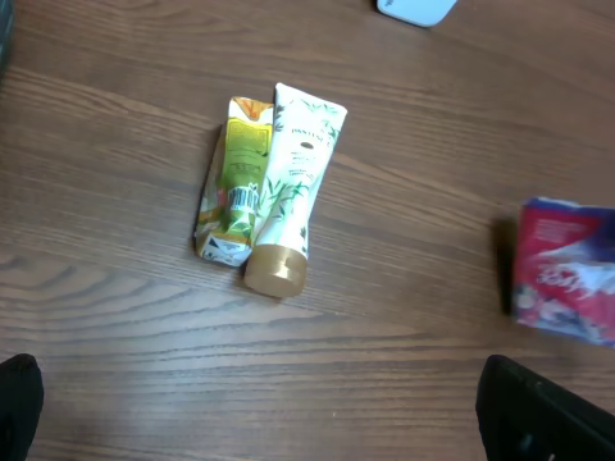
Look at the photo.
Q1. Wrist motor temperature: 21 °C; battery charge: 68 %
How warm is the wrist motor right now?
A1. The wrist motor is at 21 °C.

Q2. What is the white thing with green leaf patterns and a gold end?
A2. It is a squeeze tube with a gold cap.

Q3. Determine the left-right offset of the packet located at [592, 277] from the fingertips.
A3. right by 28.9 centimeters

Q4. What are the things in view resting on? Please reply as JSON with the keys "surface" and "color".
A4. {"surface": "wood-grain tabletop", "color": "brown"}

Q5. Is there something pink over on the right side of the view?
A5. Yes, there is.

